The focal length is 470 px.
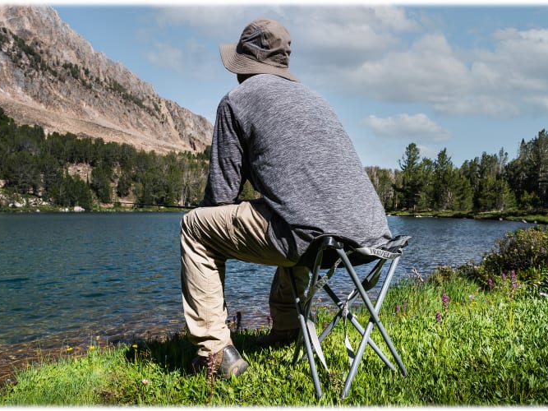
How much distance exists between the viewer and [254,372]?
136 inches

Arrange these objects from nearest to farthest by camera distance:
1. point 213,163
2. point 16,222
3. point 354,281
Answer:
1. point 354,281
2. point 213,163
3. point 16,222

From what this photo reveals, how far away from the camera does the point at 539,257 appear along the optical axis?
8.54 metres

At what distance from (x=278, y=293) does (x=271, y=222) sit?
1.15m

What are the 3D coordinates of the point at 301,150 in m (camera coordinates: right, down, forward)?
(0.17, -0.35, 2.92)

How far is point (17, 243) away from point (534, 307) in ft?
113

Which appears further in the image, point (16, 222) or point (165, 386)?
point (16, 222)

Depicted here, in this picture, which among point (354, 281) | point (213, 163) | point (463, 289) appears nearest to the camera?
point (354, 281)

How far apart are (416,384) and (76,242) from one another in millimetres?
35665

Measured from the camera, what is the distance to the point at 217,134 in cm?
322

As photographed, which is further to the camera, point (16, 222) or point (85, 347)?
point (16, 222)

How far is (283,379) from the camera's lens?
3293 millimetres

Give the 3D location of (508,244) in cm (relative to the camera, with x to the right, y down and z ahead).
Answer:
(487, 81, 970)

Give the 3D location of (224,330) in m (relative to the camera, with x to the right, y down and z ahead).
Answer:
(-0.36, 0.90, 3.39)

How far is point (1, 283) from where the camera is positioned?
16.7m

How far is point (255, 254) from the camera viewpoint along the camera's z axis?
3.22m

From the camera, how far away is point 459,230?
49724mm

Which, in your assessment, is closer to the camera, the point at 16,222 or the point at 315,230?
the point at 315,230

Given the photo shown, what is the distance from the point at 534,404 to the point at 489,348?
0.85 meters

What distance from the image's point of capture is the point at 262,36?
3338 millimetres

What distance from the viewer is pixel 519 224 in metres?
65.5

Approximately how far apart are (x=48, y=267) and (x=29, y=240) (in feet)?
54.7

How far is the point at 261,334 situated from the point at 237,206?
2480 millimetres
